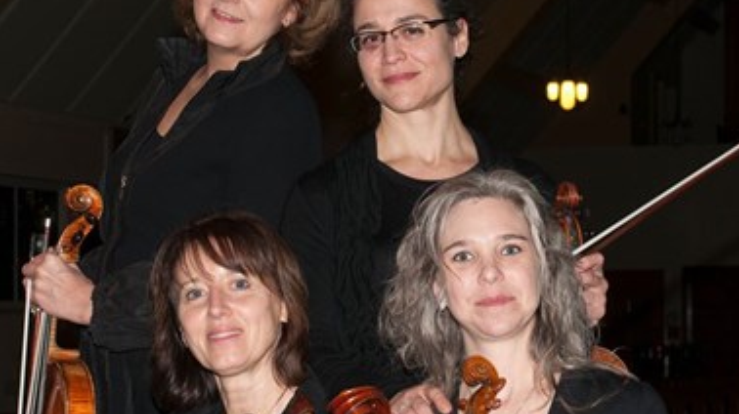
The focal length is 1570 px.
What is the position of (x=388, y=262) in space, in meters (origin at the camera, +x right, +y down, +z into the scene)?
(0.03, 0.08, 2.12)

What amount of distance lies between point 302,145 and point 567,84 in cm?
955

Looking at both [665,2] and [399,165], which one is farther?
[665,2]

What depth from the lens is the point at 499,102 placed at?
14.7 metres

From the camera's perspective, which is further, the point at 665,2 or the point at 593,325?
the point at 665,2

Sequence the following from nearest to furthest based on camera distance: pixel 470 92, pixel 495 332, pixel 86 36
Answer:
pixel 495 332
pixel 86 36
pixel 470 92

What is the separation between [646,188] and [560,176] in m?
0.88

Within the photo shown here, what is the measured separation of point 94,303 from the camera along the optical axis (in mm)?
2106

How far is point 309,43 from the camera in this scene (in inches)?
86.2

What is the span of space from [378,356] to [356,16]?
0.46 m

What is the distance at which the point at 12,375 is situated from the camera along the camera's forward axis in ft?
33.6

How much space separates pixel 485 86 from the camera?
13907 mm

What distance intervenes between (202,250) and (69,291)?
0.26m

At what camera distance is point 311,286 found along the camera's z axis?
2093 mm

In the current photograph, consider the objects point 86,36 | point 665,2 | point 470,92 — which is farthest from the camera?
point 665,2

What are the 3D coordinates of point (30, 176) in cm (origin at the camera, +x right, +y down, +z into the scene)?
(-216, -19, 1016)

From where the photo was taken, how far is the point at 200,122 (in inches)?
84.5

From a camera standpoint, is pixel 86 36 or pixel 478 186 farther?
pixel 86 36

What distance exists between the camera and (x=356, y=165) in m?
2.15

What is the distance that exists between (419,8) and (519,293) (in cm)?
45

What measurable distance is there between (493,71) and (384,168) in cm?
1110

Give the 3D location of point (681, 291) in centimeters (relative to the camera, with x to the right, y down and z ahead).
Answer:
(308, 84, 1539)

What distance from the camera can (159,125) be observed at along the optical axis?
2.24 meters
